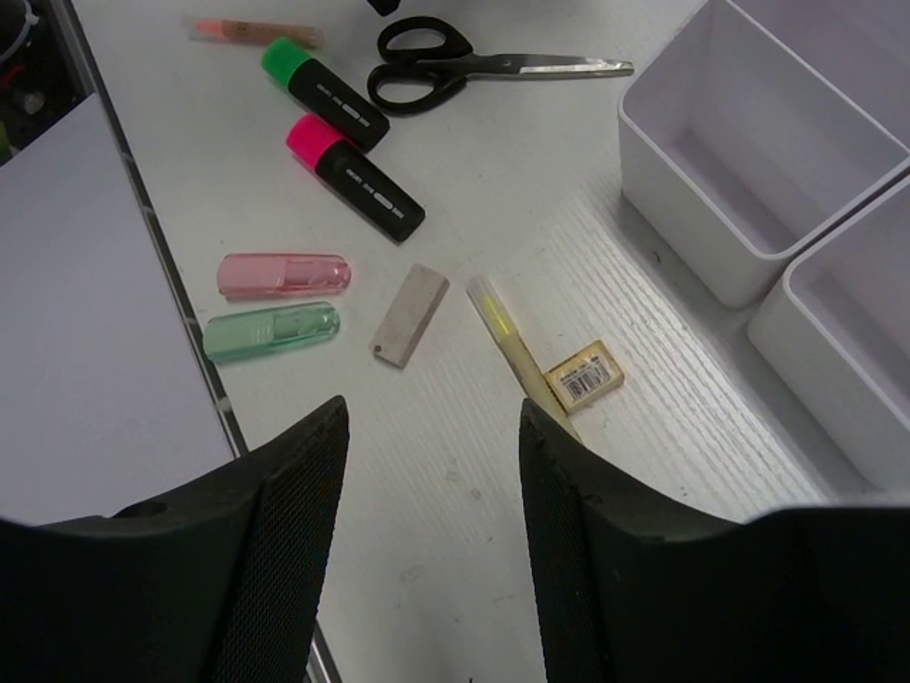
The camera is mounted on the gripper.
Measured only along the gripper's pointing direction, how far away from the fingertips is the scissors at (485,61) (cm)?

Approx. 25.9 cm.

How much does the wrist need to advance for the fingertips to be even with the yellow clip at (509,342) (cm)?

Approx. 10.1 cm.

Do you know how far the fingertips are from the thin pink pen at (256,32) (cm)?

Approx. 36.0 cm.

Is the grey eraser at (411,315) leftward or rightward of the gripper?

Left.

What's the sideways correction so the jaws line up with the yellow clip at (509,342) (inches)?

1.3 in to the right.

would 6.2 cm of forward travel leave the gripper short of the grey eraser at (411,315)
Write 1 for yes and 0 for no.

1

